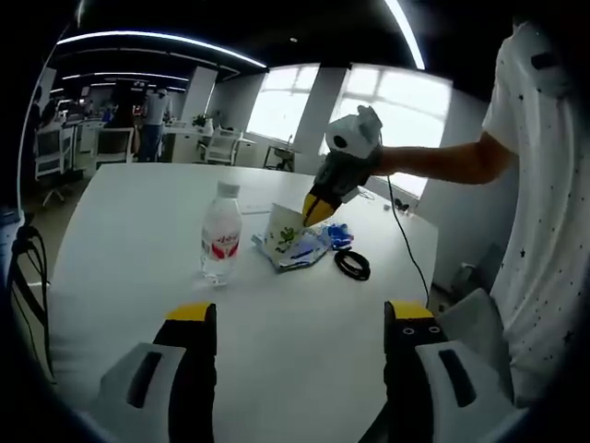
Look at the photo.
Let me check the distance from point x=200, y=313 to the cup at x=284, y=234.
=> 20.7cm
How far away does the cup at x=284, y=234 sit from the point where this was shot?
=> 28.9cm
Give the 3D distance separating point x=233, y=285 and point x=336, y=237.
=> 37.4cm
Say the depth of point x=328, y=302.
=> 34.6cm
Work out how far point x=336, y=237 is from the camera's viewpoint.
=> 60.0cm
Seen from the camera, which is farther off, point x=233, y=285 or point x=200, y=313?
=> Point x=233, y=285
Give the depth of point x=385, y=269 relative to the camera.
=> 53.2cm
how about point x=316, y=270, is it farther than 60cm from the camera
=> Nope
